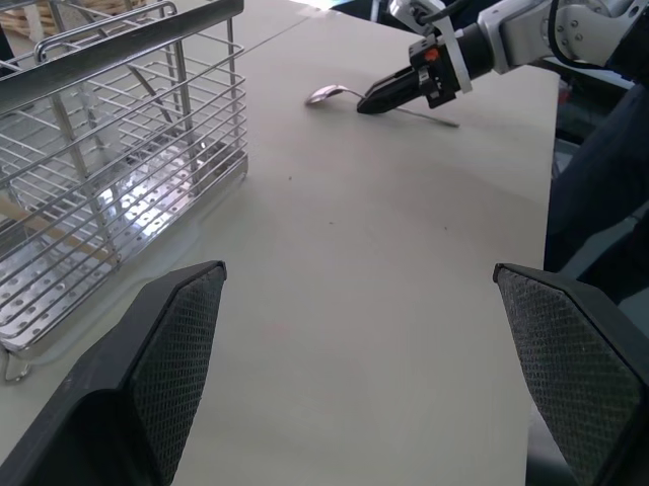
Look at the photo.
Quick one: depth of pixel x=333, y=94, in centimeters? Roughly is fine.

43 centimeters

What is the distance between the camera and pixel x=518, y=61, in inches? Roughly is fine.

15 inches

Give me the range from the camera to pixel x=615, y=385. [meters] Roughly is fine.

0.06 meters

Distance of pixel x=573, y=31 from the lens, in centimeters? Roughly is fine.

33 centimeters

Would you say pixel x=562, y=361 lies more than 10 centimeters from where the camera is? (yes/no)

no

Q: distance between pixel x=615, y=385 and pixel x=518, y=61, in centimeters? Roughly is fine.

39 centimeters

